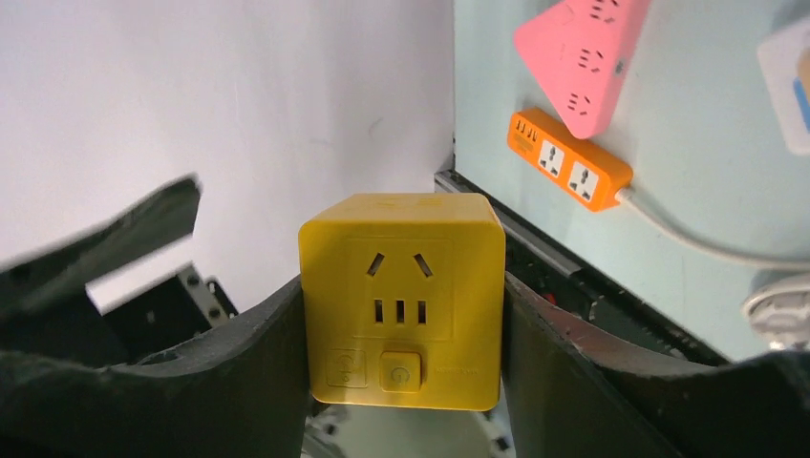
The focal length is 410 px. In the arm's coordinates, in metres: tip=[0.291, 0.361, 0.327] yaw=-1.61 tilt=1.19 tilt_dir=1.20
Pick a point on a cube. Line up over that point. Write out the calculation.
Cube: at (401, 296)
Spot straight below the gripper: right of the image
Error right in the image ≈ 0.024 m, ignoring height (the point only appears left of the landing spot because of the viewpoint)
Error up in the image ≈ 0.015 m
Image right, in the arm's axes = (cos(yaw), sin(yaw)) = (cos(-1.61), sin(-1.61)) = (-0.039, -0.999)
Image up, in the arm's axes = (-sin(yaw), cos(yaw)) = (0.999, -0.039)
Move = error right · image right + error up · image up = 0.024 · (-0.039, -0.999) + 0.015 · (0.999, -0.039) = (0.014, -0.025) m
Target = tip + move = (0.291, 0.361) + (0.014, -0.025) = (0.305, 0.336) m
Length of the move = √(0.014² + (-0.025)²) = 0.029 m
Lined up before the move (within 0.02 m)? 0.029 ≥ 0.02, so no
